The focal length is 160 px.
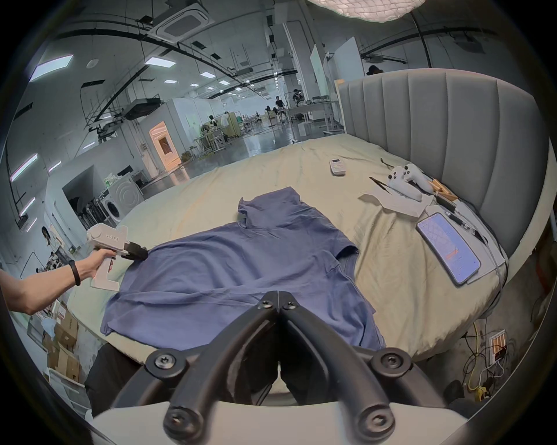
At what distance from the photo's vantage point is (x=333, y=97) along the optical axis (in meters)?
2.73

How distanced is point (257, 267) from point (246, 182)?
0.46 meters

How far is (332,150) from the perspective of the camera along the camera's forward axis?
2.386 feet

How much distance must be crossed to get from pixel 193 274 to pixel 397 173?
0.60m

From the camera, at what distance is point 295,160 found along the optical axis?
29.17 inches

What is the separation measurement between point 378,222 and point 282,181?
1.223 ft

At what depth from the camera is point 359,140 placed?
2.458 ft

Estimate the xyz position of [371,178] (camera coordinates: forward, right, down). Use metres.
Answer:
(0.456, 0.293, -0.141)

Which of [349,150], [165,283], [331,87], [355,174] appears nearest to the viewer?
[165,283]

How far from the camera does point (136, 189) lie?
2.22m

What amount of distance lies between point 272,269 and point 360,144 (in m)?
0.75

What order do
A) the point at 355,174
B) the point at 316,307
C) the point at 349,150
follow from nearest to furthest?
the point at 316,307, the point at 355,174, the point at 349,150

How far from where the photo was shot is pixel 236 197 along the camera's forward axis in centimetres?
59.4

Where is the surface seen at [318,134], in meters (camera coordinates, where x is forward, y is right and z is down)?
(3.301, 0.893, -1.976)

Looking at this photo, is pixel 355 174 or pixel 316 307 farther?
pixel 355 174

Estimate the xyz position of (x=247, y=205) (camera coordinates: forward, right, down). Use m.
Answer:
(0.487, -0.092, -0.051)

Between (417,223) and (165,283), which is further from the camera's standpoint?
(165,283)

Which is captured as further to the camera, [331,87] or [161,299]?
[331,87]

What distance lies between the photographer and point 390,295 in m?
0.20

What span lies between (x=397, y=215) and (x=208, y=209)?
600 mm

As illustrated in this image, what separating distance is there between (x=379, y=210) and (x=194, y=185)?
97.6cm

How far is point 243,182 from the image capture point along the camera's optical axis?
0.69 metres

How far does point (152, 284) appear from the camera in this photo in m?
0.34
